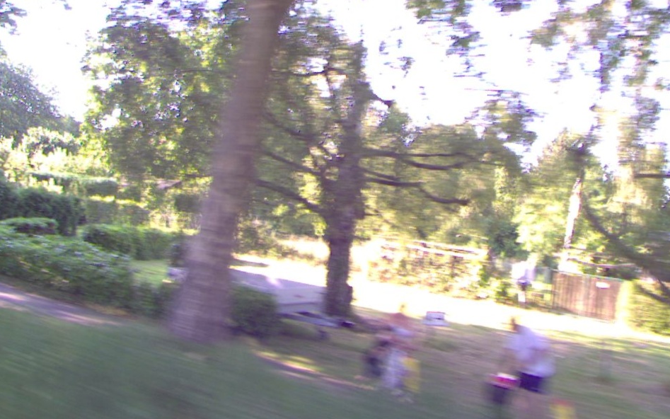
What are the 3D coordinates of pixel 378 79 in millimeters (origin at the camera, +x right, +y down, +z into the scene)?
(1150, -3279, 18383)

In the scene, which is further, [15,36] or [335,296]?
[15,36]

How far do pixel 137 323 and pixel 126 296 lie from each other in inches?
40.5

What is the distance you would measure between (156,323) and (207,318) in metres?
7.35

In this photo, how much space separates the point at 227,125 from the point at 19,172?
40837 mm

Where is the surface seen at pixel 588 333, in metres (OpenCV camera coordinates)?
(7.69, 3.60, 21.22)

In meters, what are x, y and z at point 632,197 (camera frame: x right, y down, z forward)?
(6.44, -0.25, 15.23)

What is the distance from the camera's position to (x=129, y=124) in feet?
50.1

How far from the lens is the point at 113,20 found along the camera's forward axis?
40.9 ft

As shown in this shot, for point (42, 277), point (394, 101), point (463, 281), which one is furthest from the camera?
point (463, 281)

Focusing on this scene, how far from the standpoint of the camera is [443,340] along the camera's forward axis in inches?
647

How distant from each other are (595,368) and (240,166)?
11.5 m

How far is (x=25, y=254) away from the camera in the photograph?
54.6ft

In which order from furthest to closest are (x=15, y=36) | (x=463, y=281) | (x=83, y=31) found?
1. (x=463, y=281)
2. (x=15, y=36)
3. (x=83, y=31)

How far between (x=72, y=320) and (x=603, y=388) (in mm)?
10220

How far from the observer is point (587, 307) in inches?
971

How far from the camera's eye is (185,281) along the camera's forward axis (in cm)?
708

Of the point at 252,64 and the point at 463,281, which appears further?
the point at 463,281

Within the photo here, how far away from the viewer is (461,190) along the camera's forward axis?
61.2ft

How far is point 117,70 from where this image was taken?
590 inches

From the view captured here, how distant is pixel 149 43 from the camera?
44.8 feet

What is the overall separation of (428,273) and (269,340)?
49.5ft

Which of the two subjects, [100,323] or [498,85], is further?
[498,85]
